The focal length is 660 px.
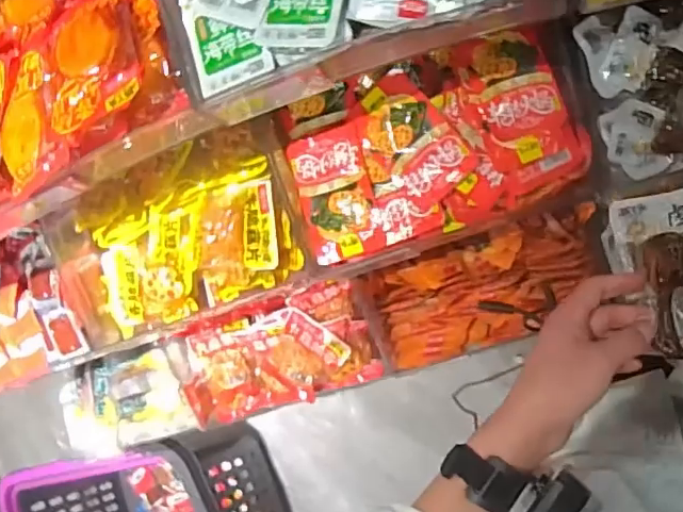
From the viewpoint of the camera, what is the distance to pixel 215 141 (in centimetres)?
71.6

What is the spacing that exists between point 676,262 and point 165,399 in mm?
748

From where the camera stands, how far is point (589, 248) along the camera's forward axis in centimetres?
79.5

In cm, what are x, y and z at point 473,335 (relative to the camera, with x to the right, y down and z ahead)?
(16.7, 10.1, 81.7)

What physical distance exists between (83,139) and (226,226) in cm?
21.8

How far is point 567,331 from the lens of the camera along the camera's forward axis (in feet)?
1.472

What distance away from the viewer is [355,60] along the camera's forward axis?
494 millimetres

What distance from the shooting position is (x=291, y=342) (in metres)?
0.840

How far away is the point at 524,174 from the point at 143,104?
0.363m

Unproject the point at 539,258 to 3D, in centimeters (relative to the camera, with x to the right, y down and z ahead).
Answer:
(24.7, 0.3, 79.5)

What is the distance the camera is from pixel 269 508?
1.441 metres

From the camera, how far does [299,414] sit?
1552 mm

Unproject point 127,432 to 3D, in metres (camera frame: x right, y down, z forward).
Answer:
(-0.350, 0.261, 0.967)

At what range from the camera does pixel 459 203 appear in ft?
2.129

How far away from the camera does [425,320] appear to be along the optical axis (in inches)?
33.19

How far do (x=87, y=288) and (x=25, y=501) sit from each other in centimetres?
76.8
